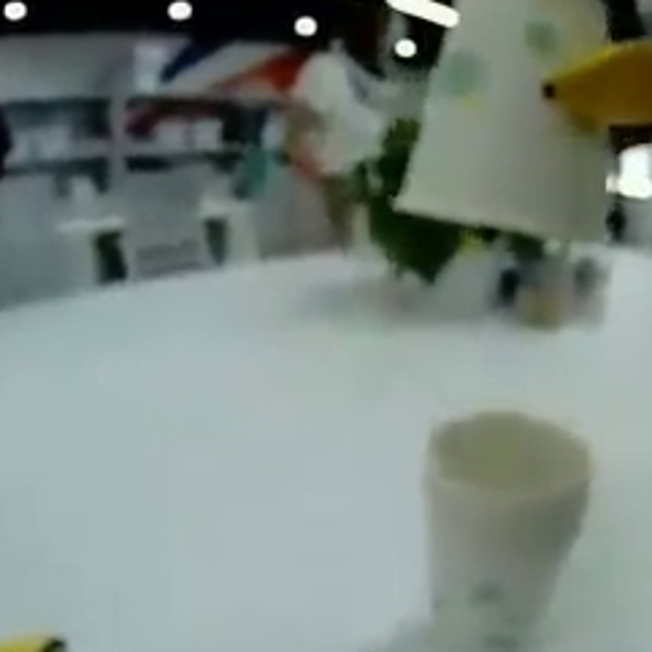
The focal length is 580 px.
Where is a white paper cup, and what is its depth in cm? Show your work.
Pixel: (507, 474)
Endpoints: (428, 528), (577, 528)
Size in pixels = 577 - 428 = 149 px
True size ≈ 6.2 cm
Depth = focal length × true size / size in pixels = 580 × 6.2 / 149 = 24.1 cm
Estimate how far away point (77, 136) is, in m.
4.26
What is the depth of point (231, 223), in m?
2.92
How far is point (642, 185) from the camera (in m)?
4.61
